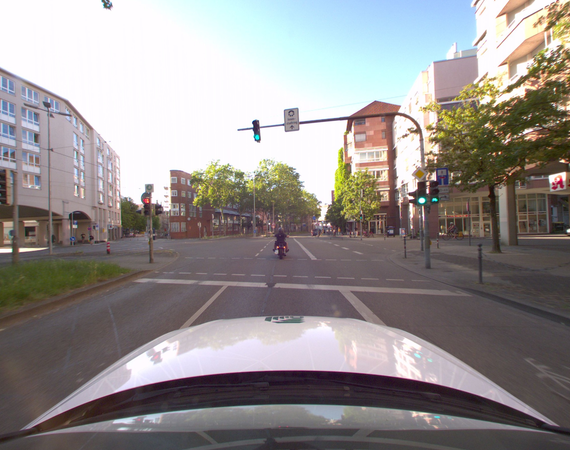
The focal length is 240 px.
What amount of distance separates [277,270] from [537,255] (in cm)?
1145

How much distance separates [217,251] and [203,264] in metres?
5.88

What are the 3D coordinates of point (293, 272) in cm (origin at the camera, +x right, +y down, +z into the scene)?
(27, 162, 817)

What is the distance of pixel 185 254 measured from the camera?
577 inches

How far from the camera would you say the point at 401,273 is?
26.2ft

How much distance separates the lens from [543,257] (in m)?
9.83

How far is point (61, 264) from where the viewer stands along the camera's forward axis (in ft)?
22.3

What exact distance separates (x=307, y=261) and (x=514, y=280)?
22.2ft

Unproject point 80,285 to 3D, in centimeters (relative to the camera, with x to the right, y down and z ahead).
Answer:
(-511, 147, 584)

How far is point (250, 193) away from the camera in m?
65.0

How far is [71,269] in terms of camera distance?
22.3 feet

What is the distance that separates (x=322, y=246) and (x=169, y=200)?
5334 centimetres

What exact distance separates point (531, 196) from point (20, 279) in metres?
45.0

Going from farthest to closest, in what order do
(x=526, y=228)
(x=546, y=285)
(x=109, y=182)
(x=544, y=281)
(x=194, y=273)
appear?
(x=109, y=182)
(x=526, y=228)
(x=194, y=273)
(x=544, y=281)
(x=546, y=285)

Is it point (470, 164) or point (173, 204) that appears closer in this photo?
point (470, 164)

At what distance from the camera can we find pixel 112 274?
7075 mm

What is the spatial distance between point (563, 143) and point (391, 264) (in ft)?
20.3

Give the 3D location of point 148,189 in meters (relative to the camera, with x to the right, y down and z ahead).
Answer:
(-6.45, -1.66, 11.14)

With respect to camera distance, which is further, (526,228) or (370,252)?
(526,228)

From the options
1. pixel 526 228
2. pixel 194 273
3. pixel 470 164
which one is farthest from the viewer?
pixel 526 228

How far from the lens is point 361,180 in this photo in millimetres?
37762

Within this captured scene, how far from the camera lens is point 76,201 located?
36.5m

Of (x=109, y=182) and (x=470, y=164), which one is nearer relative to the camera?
(x=470, y=164)
